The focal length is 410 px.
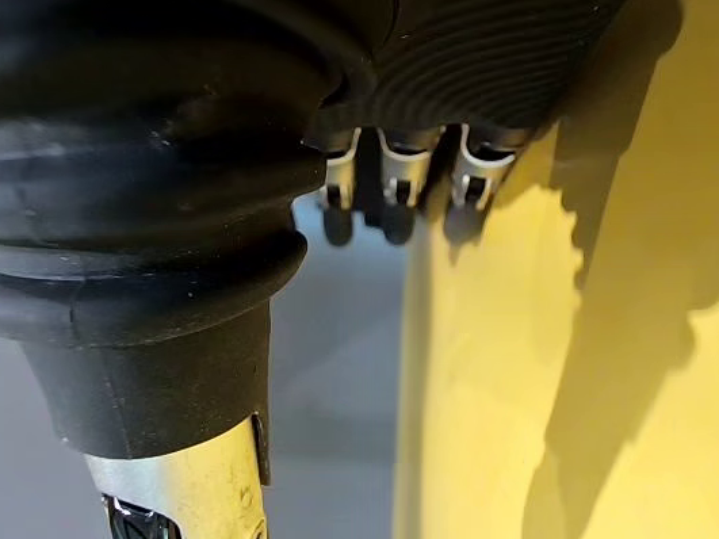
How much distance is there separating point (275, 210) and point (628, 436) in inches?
4.29

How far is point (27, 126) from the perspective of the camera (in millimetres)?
50

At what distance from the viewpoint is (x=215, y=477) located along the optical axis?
3.13 inches

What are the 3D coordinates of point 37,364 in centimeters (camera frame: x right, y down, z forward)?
(-5.7, 1.7, 6.9)

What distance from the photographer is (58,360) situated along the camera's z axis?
6.6cm

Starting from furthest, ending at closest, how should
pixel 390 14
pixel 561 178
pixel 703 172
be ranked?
pixel 561 178 > pixel 703 172 > pixel 390 14

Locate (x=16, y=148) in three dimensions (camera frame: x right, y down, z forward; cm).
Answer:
(-4.5, -1.6, 5.2)

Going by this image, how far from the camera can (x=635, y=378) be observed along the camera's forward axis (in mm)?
108

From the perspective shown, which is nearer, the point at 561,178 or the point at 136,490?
the point at 136,490

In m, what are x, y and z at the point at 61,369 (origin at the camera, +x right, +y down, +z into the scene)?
(-0.051, 0.017, 0.067)

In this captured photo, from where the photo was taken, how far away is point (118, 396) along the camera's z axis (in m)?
0.069

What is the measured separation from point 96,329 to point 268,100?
43mm

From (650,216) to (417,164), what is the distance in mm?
69

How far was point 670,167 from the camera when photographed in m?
0.098

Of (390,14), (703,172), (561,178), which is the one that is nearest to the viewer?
(390,14)

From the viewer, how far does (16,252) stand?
0.060 meters

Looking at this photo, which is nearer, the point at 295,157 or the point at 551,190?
the point at 295,157

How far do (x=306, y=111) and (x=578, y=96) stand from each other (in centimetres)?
7.9

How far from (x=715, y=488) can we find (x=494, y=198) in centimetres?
9.6

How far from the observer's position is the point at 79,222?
2.17 inches

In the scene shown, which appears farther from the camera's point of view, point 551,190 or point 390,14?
point 551,190

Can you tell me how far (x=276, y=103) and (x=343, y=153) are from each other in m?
0.074

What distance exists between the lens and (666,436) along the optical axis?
9.9 cm
